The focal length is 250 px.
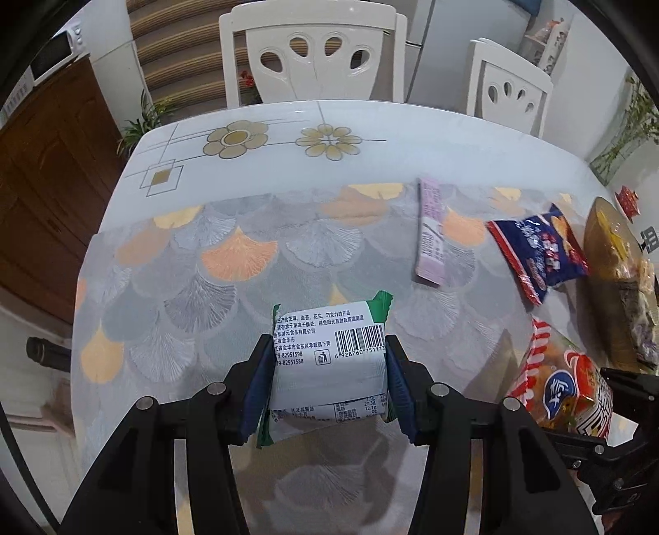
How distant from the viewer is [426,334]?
0.532ft

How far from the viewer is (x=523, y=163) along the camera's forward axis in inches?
11.85

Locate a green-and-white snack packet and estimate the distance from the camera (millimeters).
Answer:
(330, 362), 95 millimeters

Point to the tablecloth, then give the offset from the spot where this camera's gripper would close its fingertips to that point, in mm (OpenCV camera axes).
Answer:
(206, 288), offset (-85, -26, 34)

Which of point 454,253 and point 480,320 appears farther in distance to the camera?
point 454,253

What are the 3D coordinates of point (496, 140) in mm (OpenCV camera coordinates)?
(295, -236, 319)

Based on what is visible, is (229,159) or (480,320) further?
(229,159)

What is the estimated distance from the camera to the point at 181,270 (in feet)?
0.556

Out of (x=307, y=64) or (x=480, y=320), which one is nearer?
(x=480, y=320)

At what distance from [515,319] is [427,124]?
0.970ft

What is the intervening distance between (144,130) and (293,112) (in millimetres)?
1379

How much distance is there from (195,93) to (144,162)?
4.318 ft

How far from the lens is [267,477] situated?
115mm

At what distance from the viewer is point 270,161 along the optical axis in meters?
0.242

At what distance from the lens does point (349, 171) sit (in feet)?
0.787

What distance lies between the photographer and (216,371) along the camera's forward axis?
0.142 metres

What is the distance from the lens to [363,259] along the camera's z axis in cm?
18.4

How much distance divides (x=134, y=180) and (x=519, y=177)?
531 millimetres

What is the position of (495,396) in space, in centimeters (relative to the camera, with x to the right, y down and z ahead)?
(12.7, 9.1, 14.4)
